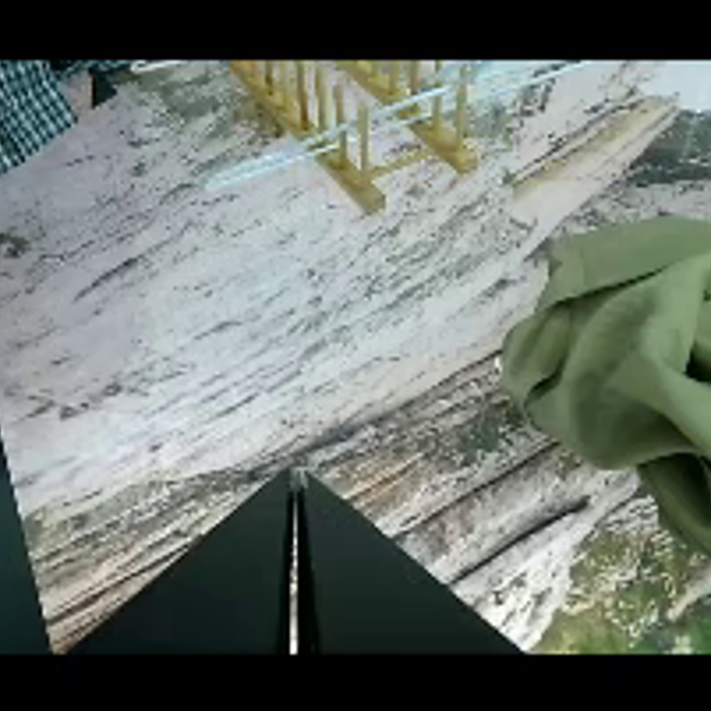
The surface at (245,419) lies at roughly 61.0cm from the camera.
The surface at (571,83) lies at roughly 89.6cm from the camera.
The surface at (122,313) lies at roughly 68.9cm from the camera.
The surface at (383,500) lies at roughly 56.2cm from the camera.
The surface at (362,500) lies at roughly 56.0cm from the camera.
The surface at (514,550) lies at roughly 53.2cm from the camera.
